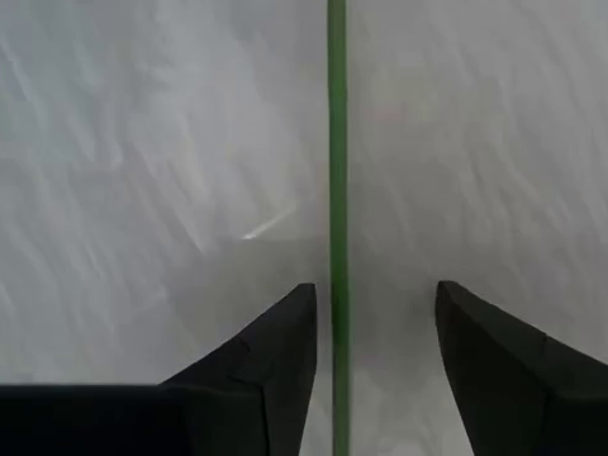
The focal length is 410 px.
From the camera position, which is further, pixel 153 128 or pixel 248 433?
pixel 153 128

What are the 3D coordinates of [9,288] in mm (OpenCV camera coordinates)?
(-88, 18, 130)

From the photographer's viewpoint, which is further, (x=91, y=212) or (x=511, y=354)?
(x=91, y=212)

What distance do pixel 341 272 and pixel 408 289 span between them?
18 mm

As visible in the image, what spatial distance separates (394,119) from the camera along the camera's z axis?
0.105 metres

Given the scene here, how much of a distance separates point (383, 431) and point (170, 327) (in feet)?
0.217

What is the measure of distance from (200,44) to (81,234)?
0.064 meters

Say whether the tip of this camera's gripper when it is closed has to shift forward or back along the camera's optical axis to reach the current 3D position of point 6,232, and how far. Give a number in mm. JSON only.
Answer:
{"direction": "forward", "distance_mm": 22}

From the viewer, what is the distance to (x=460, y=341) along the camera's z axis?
87 millimetres

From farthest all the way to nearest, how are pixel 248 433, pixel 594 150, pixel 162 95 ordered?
pixel 162 95 → pixel 594 150 → pixel 248 433

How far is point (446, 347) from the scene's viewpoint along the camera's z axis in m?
0.096

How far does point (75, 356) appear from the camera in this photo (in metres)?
0.127

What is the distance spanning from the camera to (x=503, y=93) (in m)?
0.100

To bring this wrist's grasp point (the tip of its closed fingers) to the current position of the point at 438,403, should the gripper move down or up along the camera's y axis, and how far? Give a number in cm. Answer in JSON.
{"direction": "down", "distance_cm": 2.8}

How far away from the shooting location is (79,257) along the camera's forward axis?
12.5 cm

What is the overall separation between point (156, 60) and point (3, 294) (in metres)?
0.084

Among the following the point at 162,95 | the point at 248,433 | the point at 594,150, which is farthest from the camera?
the point at 162,95

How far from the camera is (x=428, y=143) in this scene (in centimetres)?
10.4

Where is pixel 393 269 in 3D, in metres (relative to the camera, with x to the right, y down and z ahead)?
(0.024, 0.011, 0.107)

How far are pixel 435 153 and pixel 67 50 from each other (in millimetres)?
107

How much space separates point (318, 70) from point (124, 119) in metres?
0.056

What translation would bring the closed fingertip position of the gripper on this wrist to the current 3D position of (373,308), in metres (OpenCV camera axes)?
(-0.002, 0.002, 0.001)

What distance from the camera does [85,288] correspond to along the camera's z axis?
0.125m

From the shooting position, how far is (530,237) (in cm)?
10.0

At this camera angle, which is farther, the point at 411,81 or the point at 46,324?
the point at 46,324

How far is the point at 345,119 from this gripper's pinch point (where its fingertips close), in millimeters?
48

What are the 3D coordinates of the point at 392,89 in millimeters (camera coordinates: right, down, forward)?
(23, -36, 105)
